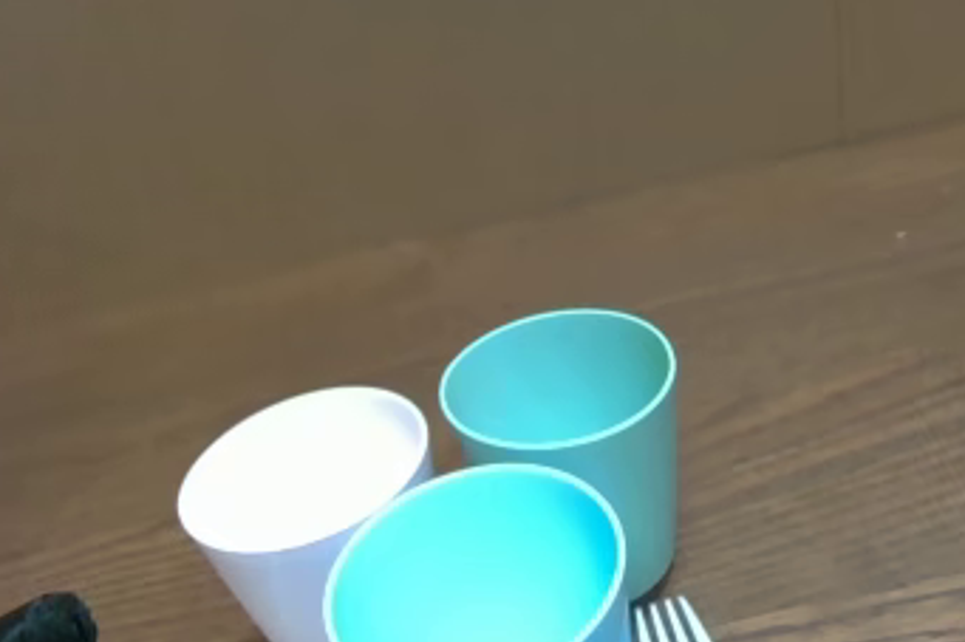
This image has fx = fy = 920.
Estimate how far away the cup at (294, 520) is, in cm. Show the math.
True size ≈ 7.7 cm
Endpoints: (262, 630), (333, 388)
Size in the image = √((333 - 262)² + (630 - 388)²) = 252 px
Depth = focal length × true size / size in the image = 920 × 7.7 / 252 = 28.1 cm
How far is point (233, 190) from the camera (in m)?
0.586
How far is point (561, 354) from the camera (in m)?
0.324
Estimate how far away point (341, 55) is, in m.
0.551
